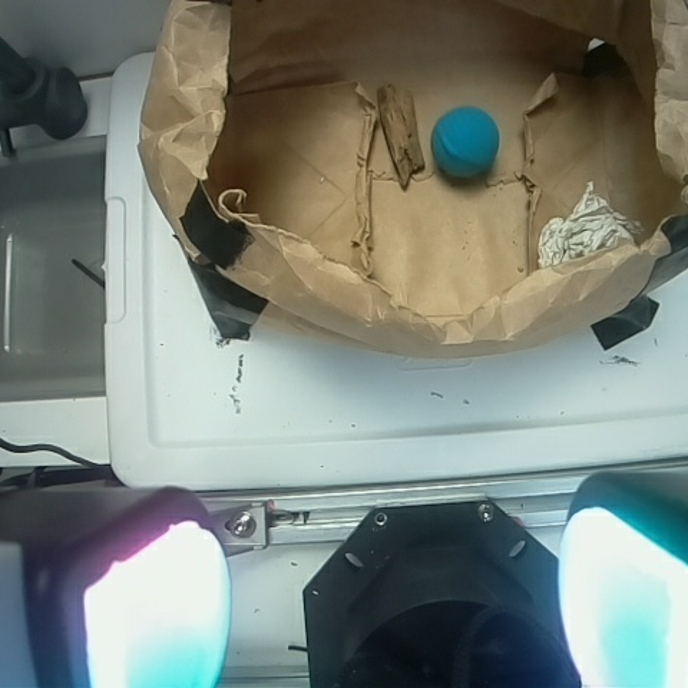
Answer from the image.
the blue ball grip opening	0.039 m
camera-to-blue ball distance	0.272 m
